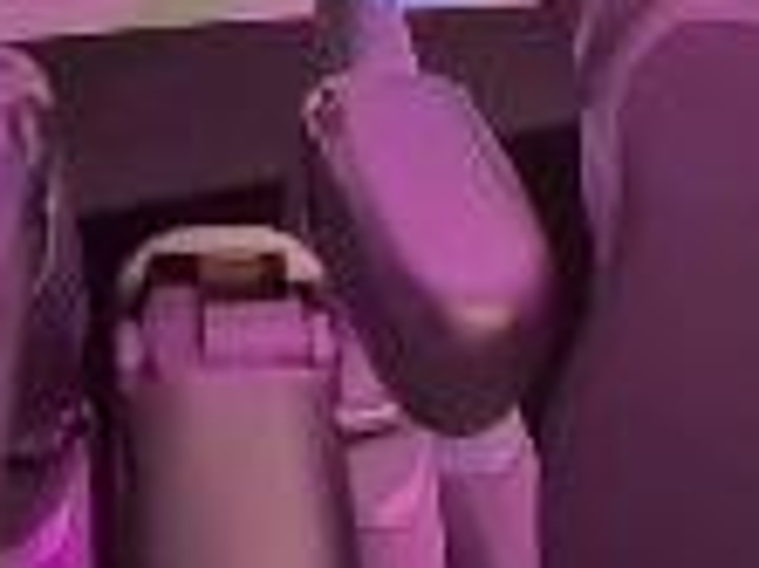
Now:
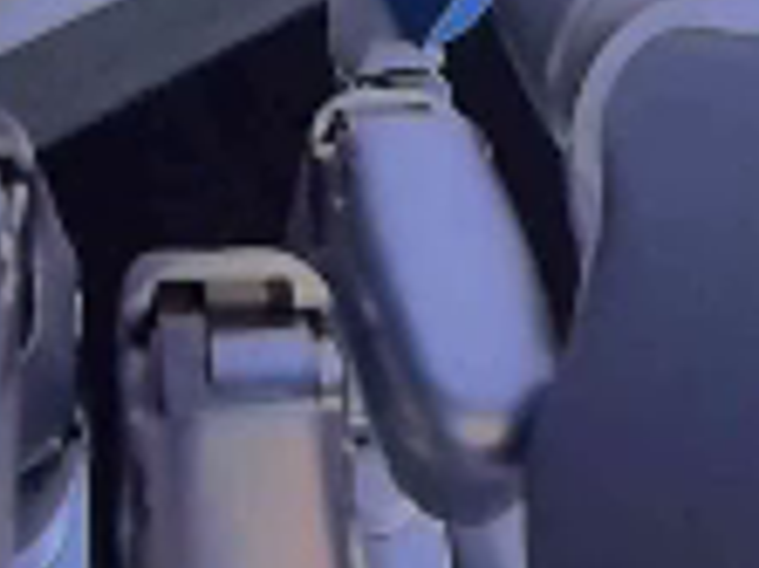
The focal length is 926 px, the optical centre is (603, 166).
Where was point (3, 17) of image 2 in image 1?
out of view
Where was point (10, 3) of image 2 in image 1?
out of view
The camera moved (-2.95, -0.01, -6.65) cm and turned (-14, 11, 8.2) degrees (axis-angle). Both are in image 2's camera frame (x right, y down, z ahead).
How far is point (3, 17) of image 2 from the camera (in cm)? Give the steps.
Same point in image 1: out of view, so can't triangulate
Depth by eye ≈ 15.0 cm
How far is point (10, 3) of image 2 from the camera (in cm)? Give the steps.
Same point in image 1: out of view, so can't triangulate
Depth by eye ≈ 14.8 cm
